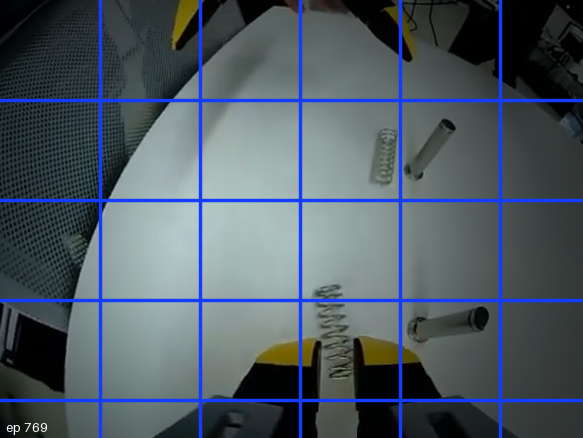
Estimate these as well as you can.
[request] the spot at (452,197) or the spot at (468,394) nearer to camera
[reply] the spot at (468,394)
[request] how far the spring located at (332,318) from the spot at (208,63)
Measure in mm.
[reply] approximately 287 millimetres
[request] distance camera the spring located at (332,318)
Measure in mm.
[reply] approximately 132 millimetres
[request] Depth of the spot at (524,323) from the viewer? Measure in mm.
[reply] approximately 128 millimetres
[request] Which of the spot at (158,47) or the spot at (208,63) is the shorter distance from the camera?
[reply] the spot at (158,47)
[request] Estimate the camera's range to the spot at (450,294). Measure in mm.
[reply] approximately 141 millimetres
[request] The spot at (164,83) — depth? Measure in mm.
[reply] approximately 225 millimetres
